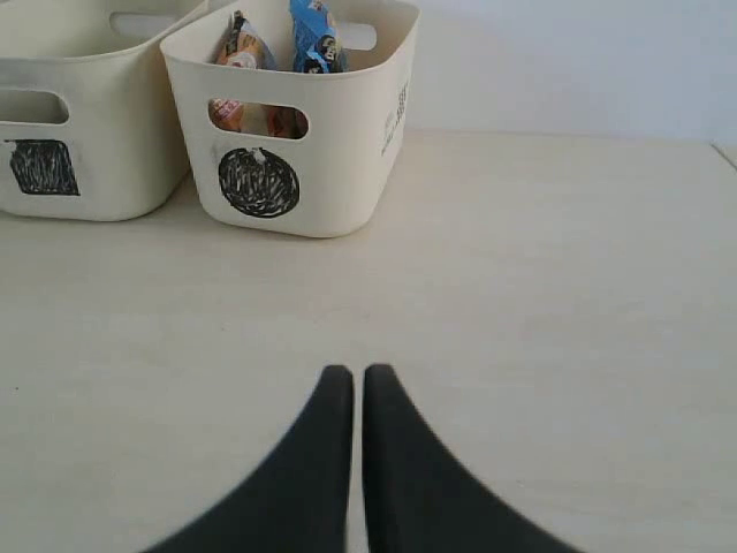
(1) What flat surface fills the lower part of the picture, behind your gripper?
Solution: Table
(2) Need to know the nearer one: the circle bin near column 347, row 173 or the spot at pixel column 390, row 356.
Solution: the spot at pixel column 390, row 356
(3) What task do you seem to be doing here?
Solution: I seem to be sorting items into bins marked with different shapes.
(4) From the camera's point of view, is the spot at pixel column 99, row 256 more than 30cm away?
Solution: yes
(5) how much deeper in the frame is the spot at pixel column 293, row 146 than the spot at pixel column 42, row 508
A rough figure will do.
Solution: approximately 14cm
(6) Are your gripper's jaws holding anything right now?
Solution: No, they're empty.
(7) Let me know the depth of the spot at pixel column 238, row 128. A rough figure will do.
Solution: approximately 44cm
